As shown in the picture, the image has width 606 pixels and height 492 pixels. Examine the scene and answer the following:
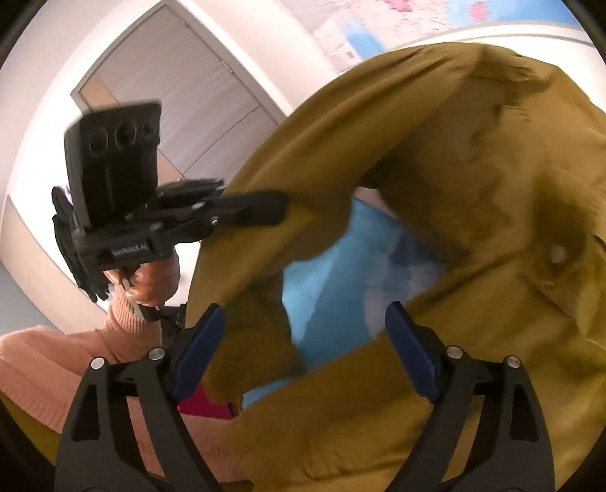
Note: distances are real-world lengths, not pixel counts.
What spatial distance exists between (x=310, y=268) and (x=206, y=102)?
1.300 metres

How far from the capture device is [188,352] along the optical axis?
0.073 meters

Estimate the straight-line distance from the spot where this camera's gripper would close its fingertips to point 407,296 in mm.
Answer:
130

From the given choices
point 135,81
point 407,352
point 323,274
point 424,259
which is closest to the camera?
point 407,352

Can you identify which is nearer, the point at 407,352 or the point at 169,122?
the point at 407,352

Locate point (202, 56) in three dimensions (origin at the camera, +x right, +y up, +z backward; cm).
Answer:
(-59.5, 111.4, -93.5)

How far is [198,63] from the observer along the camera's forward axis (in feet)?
3.117

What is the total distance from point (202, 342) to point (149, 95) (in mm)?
1577

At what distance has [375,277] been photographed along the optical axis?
25.2 cm

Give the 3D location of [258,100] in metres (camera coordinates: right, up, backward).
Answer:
(-0.262, 0.846, -1.153)

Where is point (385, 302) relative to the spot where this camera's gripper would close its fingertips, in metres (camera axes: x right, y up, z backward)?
(0.082, -0.021, -0.094)

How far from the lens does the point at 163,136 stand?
1128mm

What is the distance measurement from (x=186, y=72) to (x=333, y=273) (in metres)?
1.454

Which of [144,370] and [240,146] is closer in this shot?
[144,370]

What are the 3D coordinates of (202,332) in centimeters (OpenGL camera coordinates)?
(-4.2, -3.6, -8.6)

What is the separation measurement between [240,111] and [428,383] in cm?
144.8

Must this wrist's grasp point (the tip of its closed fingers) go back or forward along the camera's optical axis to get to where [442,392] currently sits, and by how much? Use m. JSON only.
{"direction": "back", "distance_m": 0.076}

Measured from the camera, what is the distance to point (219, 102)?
43.93 inches

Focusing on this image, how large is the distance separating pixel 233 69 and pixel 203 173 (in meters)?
0.677

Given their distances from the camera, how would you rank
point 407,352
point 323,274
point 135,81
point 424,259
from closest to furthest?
point 407,352, point 424,259, point 323,274, point 135,81

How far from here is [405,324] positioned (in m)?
0.088

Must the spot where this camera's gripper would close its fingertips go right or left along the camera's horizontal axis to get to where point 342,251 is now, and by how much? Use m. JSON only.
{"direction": "right", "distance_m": 0.051}

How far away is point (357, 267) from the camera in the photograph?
0.278 m

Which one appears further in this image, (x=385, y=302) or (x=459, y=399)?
(x=385, y=302)

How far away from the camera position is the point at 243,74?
105.1 centimetres

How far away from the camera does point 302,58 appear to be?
1.958ft

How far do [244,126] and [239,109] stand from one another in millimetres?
114
